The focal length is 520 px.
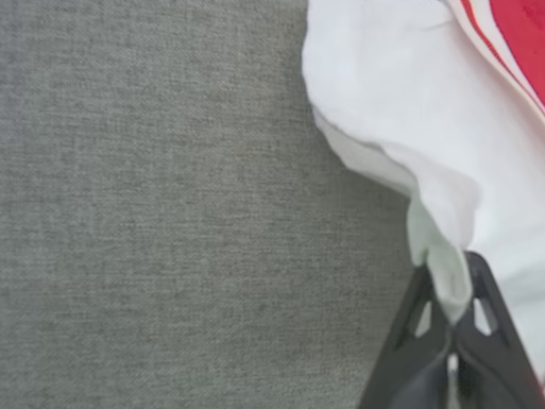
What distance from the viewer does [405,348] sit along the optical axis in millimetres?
77

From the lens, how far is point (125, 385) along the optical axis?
0.518 feet

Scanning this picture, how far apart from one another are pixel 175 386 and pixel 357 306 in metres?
0.057

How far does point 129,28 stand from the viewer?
0.167 m

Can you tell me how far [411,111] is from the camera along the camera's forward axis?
0.158 m

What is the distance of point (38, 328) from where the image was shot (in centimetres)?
15.6

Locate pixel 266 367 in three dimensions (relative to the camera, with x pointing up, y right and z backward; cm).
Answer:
(-4.9, -0.2, -16.3)

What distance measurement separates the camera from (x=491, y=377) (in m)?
0.067

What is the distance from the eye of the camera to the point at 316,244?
6.57 inches

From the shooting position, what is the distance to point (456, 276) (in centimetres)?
8.7

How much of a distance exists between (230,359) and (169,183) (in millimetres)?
54

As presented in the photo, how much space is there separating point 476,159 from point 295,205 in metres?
0.058

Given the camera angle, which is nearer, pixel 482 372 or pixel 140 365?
pixel 482 372

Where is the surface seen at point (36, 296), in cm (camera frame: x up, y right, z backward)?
(-2.5, -6.0, -15.7)

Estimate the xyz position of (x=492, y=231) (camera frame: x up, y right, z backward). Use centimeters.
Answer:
(-0.7, 6.4, -14.4)

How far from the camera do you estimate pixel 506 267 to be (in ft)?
0.461

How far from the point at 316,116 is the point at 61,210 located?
0.238ft

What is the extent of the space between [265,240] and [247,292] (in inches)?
0.65

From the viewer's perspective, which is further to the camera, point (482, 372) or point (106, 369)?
point (106, 369)

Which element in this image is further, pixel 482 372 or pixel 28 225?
pixel 28 225

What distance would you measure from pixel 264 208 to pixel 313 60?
0.047 m
